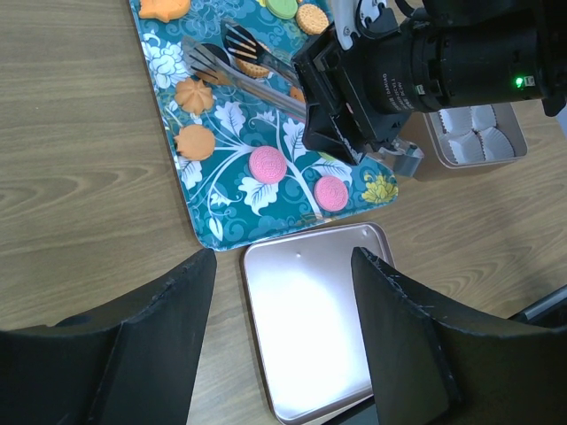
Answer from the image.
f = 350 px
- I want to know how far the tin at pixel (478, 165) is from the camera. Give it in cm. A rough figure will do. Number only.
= 47
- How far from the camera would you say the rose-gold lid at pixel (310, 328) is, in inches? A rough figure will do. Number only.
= 15
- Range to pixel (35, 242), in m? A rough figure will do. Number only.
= 0.30
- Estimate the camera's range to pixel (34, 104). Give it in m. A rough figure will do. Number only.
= 0.32
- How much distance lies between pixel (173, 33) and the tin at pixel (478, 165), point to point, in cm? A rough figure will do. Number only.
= 42
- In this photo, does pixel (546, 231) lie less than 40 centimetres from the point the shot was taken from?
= No.
